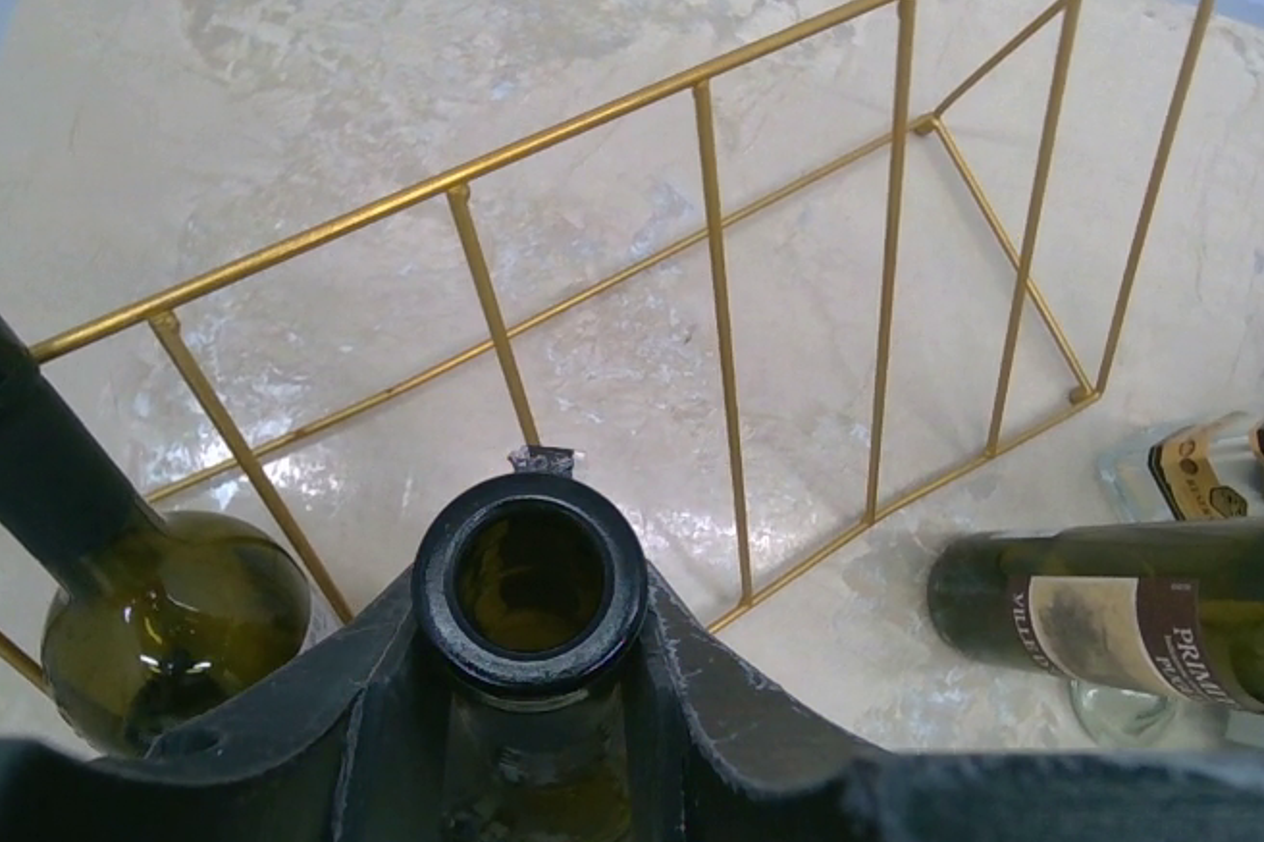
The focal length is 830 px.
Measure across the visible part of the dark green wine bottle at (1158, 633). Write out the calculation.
Physical size ≈ 6.7 cm
Endpoints: (1158, 525), (1158, 692)
Apparent size = 692 - 525 = 167 px
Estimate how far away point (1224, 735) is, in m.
0.475
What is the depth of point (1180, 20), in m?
0.572
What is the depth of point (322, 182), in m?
0.433
